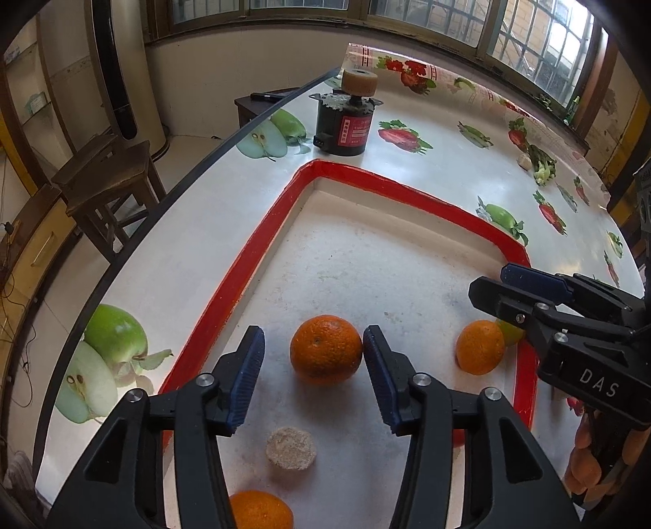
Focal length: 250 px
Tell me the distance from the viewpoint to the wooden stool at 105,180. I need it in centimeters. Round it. 64 centimeters
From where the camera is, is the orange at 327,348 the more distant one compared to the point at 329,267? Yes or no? no
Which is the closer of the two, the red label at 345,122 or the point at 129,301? the point at 129,301
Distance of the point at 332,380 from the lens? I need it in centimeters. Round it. 11 centimeters
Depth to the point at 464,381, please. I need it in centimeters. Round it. 13 centimeters
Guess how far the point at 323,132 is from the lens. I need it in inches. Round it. 9 inches
